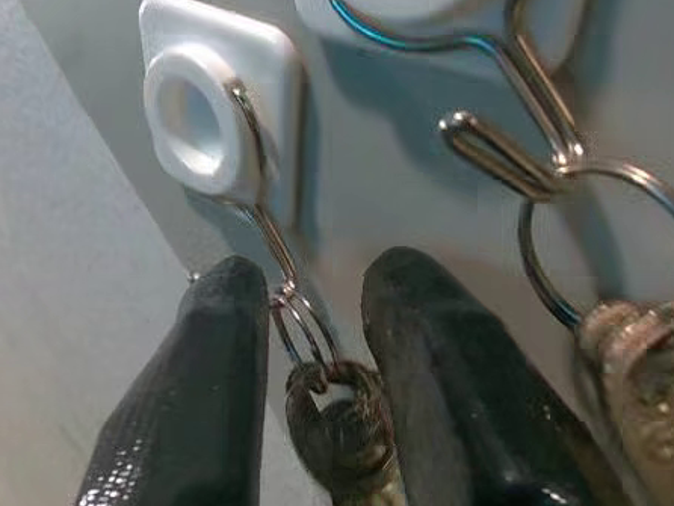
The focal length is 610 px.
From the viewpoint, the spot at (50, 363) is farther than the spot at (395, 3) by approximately 239 mm.
